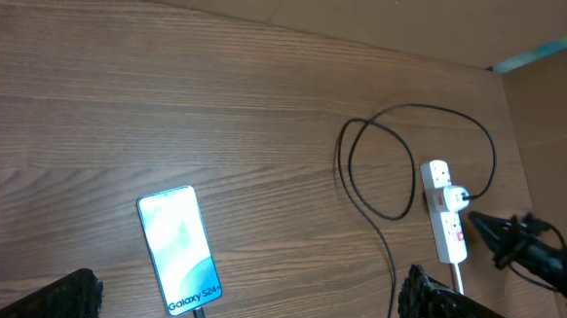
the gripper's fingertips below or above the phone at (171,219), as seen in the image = Below.
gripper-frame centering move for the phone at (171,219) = Left: 4 inches and down: 6 inches.
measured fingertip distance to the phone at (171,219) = 13 inches.
